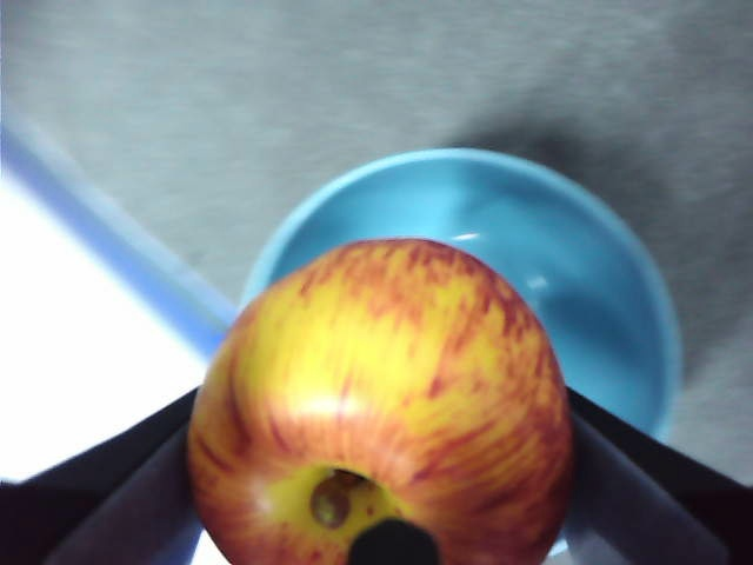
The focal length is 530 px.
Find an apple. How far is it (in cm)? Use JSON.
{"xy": [388, 385], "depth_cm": 7.6}
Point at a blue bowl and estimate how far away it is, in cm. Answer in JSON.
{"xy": [566, 252], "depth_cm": 16.7}
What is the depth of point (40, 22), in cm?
23.4
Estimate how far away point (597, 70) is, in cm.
17.6
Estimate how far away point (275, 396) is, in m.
0.078
